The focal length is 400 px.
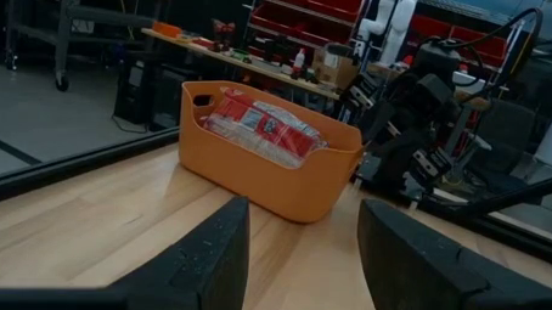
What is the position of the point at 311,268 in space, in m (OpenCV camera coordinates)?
(0.041, 0.130, 0.453)

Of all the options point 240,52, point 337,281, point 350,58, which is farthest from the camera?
point 240,52

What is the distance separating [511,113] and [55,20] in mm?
4164

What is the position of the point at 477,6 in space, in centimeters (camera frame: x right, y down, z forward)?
(241.9, -178.6, 469.5)

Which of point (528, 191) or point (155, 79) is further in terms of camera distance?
point (155, 79)

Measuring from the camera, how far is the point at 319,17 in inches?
150.96

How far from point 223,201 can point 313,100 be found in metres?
2.735

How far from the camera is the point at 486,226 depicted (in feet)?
2.329

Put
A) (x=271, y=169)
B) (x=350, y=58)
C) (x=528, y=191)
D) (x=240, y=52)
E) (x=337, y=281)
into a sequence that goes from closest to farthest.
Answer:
1. (x=337, y=281)
2. (x=271, y=169)
3. (x=528, y=191)
4. (x=350, y=58)
5. (x=240, y=52)

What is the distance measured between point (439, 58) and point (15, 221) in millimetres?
562

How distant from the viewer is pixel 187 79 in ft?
10.599

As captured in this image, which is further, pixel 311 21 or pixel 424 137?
pixel 311 21

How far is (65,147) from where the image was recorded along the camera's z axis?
8.355 ft

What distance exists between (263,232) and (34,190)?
0.266 metres

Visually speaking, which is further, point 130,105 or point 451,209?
point 130,105

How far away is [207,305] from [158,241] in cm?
37.8

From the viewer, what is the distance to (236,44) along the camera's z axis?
154.28 inches

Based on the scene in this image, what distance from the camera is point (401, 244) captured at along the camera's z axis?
79 mm

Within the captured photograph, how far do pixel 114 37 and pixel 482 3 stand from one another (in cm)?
426.8

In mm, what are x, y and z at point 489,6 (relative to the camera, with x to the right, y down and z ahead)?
(2551, -1776, 4667)

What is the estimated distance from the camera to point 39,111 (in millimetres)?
2976

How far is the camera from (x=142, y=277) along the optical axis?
0.064 m

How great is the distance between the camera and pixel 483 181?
337.7 cm
